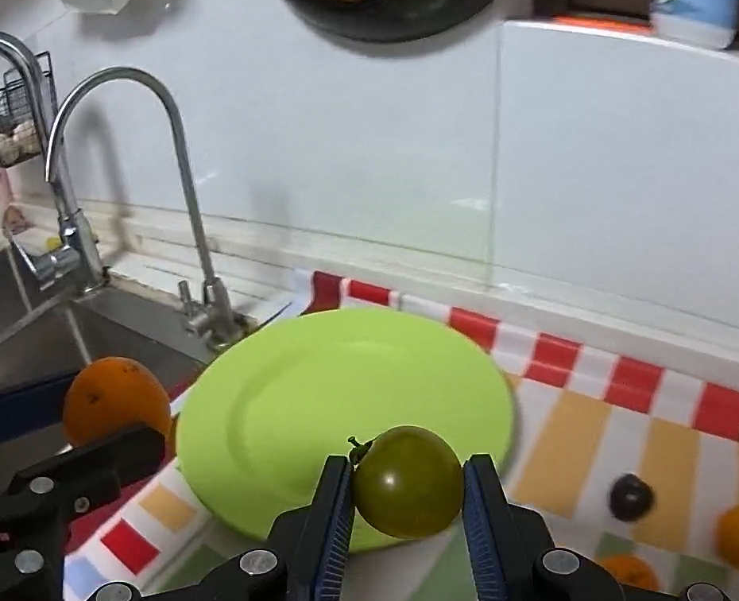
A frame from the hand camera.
Is point <128, 83> more than 1.2 m from where the picture was taken?
A) Yes
B) No
Answer: B
what is distance of point <532, 489> to the camera
A) 0.367 m
B) 0.517 m
C) 0.261 m
D) 0.727 m
Answer: C
What is the depth value of point <541, 87>?
A) 0.286 m
B) 0.149 m
Answer: A
